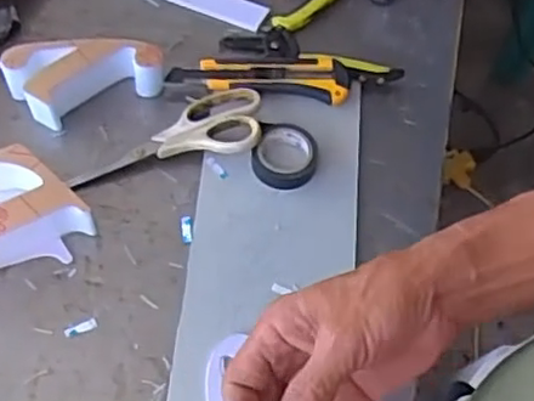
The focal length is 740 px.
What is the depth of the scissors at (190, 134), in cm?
66.7
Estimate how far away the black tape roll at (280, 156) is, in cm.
65.9
